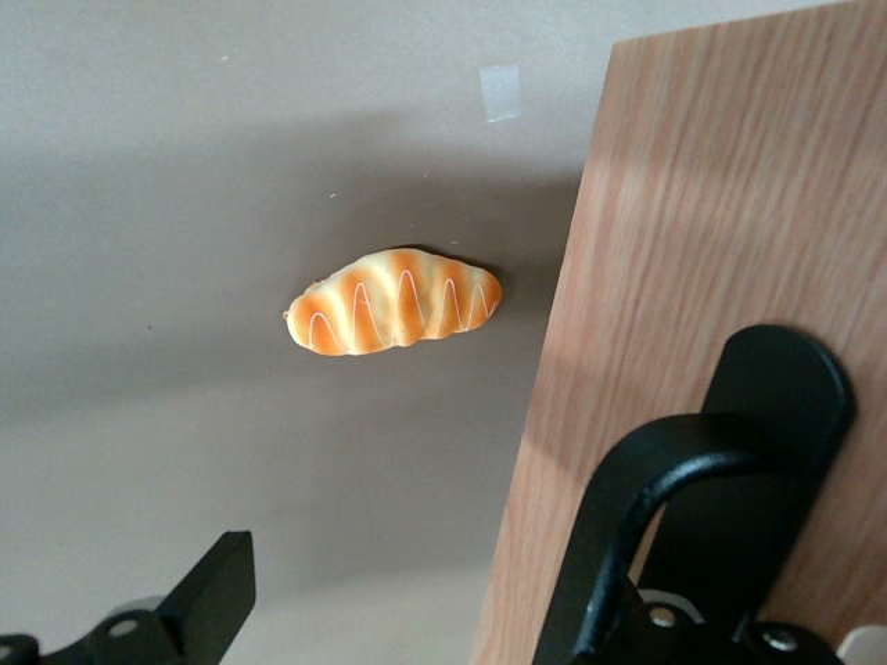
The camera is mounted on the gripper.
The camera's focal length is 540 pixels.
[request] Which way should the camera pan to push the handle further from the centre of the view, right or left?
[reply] left
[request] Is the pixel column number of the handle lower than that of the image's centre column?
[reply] no
